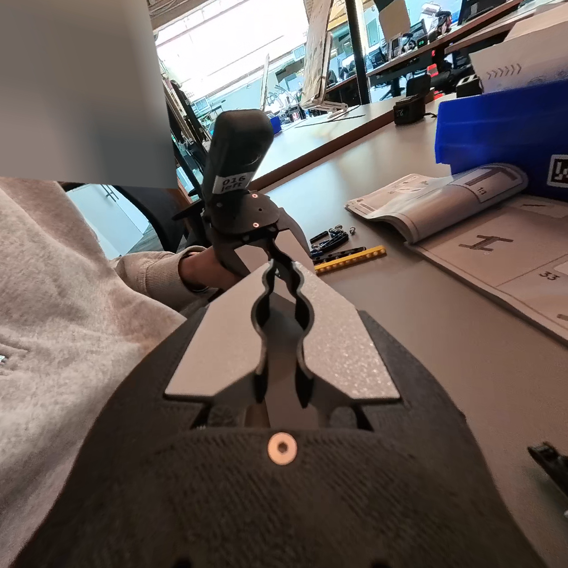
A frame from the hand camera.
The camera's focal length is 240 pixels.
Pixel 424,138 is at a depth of 51.7cm.
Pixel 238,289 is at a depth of 10.6cm.
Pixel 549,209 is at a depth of 22.1cm.
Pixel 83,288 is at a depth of 21.8cm.
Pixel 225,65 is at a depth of 476.5cm.
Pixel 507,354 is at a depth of 15.1cm.
